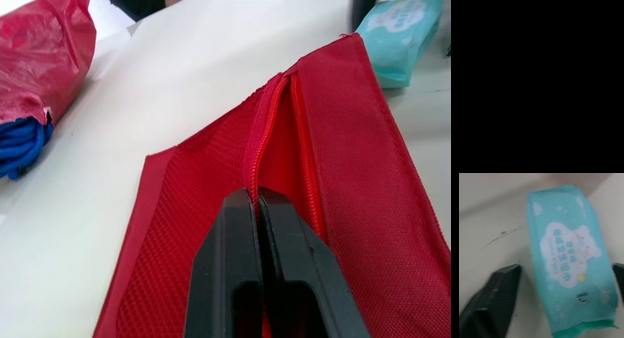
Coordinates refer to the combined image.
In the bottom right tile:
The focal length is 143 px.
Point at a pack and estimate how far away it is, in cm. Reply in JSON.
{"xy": [569, 261], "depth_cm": 8.6}
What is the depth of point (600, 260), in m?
0.091
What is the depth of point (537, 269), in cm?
8.9
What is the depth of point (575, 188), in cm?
11.0
